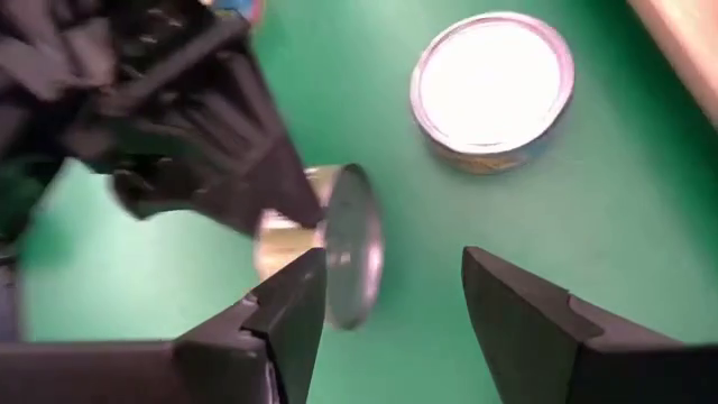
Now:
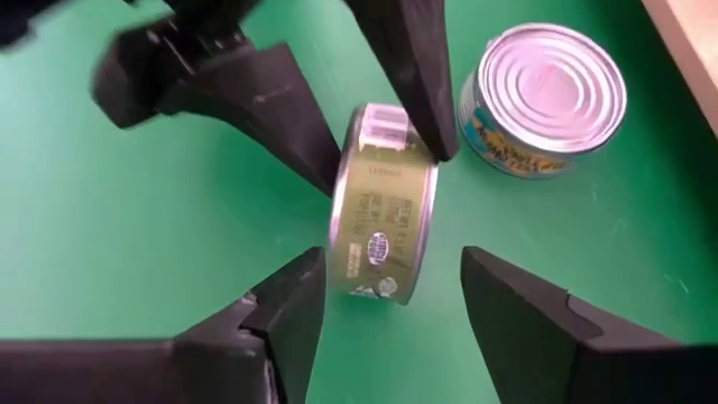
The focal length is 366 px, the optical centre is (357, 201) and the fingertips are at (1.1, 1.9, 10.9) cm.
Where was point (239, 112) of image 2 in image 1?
[199, 206]
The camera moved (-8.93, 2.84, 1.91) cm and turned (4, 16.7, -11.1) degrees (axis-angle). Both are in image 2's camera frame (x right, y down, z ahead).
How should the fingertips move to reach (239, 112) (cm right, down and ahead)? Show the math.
Match in image 1: (199, 206)
Lens distortion: small
Without the rotation = (199, 206) rotated by (-4, -16.7, 11.1) degrees = (50, 187)
Disparity in x = 50 - 239 = -189 px
Pixels from centre = 50 - 357 = -307 px
Depth = (focal length × move right - pixels from centre × move ahead) / disparity = (366 × (-8.93) - (-307) × 1.91) / (-189) = (-3268.38 - (-586.37)) / (-189) = -2682.01 / (-189) = 14.2 cm
Right of the camera = (x - centre x) × depth / focal length = (239 - 357) × 14.2 / 366 = -4.6 cm
Down from the camera = (y - centre y) × depth / focal length = (112 - 201) × 14.2 / 366 = -3.5 cm
From the fingertips = (right, down, depth) - fingertips = (-4.6, -3.5, 14.2) - (1.1, 1.9, 10.9) = (-5.7, -5.4, 3.3) cm
Would closing now pinch that exact spot? no
